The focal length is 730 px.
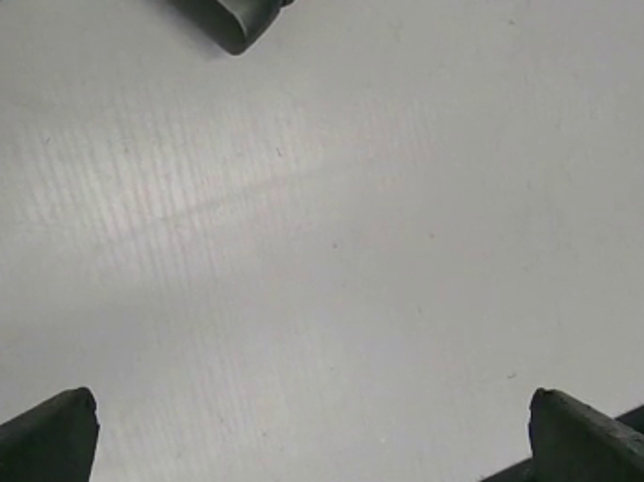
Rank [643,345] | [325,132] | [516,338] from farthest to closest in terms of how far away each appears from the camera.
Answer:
[643,345] → [516,338] → [325,132]

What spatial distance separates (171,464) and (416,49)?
0.214 meters

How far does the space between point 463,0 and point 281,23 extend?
93 millimetres

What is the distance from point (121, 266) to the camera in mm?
289

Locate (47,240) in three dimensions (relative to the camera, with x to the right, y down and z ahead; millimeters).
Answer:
(-104, 0, 276)

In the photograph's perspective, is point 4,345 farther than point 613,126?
No

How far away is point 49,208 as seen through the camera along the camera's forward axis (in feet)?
0.904

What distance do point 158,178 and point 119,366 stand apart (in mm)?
77

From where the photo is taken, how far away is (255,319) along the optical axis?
31.5cm

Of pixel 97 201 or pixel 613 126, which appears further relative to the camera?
pixel 613 126

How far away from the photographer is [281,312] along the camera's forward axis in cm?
32.0

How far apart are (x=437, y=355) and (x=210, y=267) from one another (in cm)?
12.5

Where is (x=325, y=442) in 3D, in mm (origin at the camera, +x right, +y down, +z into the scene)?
(2, 94, 334)

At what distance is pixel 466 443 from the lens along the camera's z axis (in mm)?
370

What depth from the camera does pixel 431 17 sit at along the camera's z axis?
0.343 metres

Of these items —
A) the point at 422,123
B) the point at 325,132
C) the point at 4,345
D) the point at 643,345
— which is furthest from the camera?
the point at 643,345

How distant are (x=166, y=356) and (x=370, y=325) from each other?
0.318ft

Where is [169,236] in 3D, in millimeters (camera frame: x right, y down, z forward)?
(-61, -1, 296)

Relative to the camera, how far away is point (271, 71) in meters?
0.311

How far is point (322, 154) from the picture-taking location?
1.062 feet

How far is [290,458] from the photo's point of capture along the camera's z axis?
1.071ft

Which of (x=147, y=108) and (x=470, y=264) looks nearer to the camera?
(x=147, y=108)

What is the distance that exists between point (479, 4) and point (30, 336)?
249 millimetres
